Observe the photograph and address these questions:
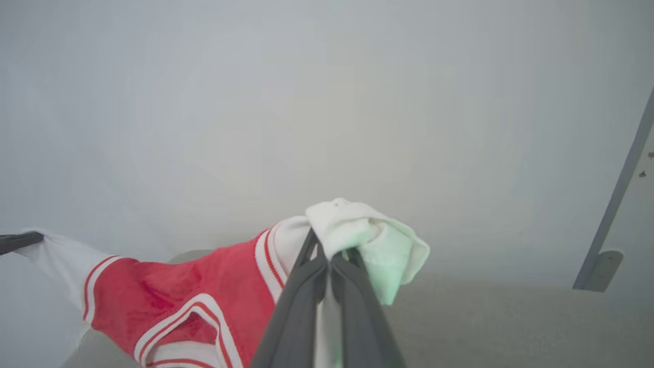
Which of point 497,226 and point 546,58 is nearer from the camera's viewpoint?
point 546,58

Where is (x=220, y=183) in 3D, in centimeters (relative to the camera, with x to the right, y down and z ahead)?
(-25.6, 0.1, 61.1)

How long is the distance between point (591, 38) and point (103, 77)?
2.808 feet

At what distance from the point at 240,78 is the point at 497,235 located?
56.2 cm

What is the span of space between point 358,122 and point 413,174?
13.8 centimetres

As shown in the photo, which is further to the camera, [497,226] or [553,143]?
[497,226]

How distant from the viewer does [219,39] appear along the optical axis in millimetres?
431

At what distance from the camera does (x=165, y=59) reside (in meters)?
0.477

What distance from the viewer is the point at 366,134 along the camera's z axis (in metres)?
0.450

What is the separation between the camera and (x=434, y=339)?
0.333 metres

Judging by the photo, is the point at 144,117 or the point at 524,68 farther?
the point at 144,117

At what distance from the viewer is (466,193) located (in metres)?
0.458

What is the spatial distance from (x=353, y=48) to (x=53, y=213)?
1.000 meters

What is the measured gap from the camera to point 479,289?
389 mm

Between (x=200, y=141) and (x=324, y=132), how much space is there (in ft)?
0.943

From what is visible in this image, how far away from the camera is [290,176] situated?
544mm

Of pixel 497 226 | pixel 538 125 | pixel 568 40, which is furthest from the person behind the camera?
pixel 497 226

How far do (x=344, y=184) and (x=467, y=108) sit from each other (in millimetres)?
252

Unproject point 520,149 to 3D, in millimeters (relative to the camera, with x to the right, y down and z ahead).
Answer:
(304, -54, 393)

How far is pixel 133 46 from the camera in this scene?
0.481m

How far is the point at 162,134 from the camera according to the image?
1.898ft

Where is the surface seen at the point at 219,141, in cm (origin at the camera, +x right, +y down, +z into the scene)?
(-22.9, -9.0, 54.5)

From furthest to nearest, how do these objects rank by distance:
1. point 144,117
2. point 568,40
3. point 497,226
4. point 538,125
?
point 144,117 → point 497,226 → point 538,125 → point 568,40
